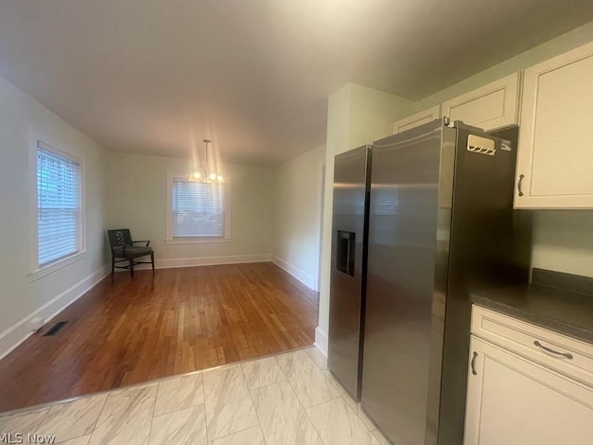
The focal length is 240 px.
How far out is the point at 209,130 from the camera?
3.20 metres

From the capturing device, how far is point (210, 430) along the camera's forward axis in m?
1.47

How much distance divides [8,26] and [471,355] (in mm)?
3160

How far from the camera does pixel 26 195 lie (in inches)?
92.5

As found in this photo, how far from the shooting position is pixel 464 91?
73.1 inches

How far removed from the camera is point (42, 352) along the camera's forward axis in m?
2.13

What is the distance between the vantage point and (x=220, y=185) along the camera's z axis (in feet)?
18.2

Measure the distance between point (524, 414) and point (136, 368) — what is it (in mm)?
2487

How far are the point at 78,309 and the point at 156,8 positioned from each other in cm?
345

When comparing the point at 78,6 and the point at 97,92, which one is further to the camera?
the point at 97,92

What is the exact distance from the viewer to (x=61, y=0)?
122cm

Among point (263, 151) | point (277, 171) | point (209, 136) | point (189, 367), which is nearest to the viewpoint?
point (189, 367)

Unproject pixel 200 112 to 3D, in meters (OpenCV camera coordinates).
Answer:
(-1.03, -1.19, 2.60)

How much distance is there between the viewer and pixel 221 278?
4.53 meters

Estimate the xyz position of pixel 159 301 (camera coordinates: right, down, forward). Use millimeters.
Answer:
(-1900, 1091, 3371)

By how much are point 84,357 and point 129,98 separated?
2365 mm

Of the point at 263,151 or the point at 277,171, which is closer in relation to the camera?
the point at 263,151

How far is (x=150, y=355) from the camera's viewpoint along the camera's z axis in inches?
84.9

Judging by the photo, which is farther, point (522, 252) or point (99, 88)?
point (99, 88)

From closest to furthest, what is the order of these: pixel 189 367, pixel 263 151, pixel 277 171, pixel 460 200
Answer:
pixel 460 200 → pixel 189 367 → pixel 263 151 → pixel 277 171

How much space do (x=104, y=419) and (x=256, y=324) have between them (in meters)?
1.48

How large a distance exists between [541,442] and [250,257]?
5353mm

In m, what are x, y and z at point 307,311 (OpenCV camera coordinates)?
(0.15, 1.16, 3.17)
